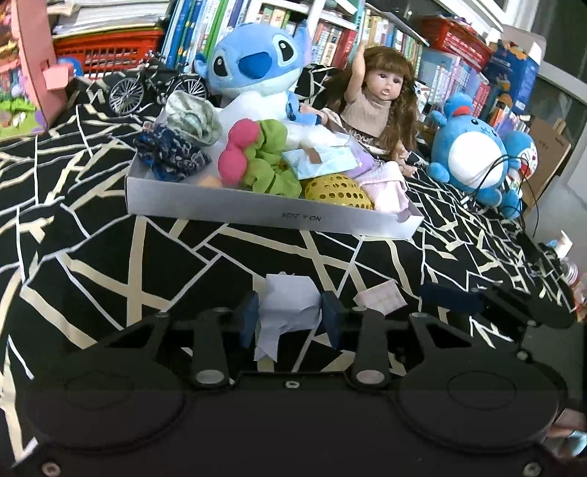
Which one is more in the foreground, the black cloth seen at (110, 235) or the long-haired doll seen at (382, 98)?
black cloth
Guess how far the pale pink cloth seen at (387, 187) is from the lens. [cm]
29.9
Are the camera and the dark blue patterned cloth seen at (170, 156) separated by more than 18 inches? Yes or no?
No
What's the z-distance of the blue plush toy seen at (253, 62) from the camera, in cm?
32.7
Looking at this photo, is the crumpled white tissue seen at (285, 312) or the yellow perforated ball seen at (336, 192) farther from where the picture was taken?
yellow perforated ball
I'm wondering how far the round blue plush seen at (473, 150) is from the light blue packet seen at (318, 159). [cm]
44.1
